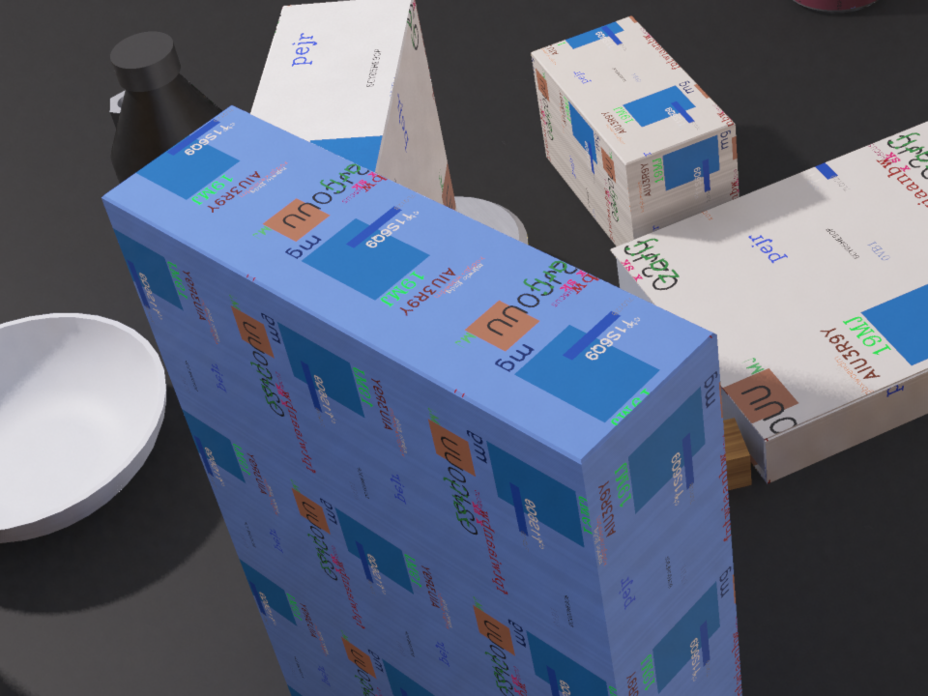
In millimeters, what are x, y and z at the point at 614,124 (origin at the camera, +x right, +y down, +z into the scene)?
(76, -114, 870)

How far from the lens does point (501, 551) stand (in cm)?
49.3

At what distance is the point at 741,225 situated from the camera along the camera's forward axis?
866mm

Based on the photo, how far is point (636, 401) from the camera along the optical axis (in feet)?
1.445

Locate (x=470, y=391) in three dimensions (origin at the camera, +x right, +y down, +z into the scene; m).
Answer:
(0.002, 0.012, 0.452)

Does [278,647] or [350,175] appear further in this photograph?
[278,647]

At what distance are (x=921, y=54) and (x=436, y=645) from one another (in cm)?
57.1

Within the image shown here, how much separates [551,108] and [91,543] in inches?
13.31

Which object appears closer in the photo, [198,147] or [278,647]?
[198,147]

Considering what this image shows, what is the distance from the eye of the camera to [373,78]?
26.89 inches

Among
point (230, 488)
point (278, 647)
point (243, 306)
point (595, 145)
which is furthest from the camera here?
point (595, 145)

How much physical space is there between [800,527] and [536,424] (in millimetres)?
350

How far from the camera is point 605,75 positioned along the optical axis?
0.901 m

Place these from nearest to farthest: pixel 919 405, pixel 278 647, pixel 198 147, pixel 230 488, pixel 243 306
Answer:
1. pixel 243 306
2. pixel 198 147
3. pixel 230 488
4. pixel 278 647
5. pixel 919 405

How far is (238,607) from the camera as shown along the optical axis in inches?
30.48

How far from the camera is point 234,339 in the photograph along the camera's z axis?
0.535 m

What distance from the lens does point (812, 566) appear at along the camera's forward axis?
742 mm

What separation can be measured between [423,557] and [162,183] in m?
0.144

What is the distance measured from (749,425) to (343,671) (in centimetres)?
23.1

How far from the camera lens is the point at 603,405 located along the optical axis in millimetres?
441

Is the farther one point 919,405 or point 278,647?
point 919,405

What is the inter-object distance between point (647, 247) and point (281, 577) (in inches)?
12.06

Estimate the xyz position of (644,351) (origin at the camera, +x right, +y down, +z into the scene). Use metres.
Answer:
(0.048, 0.001, 0.453)
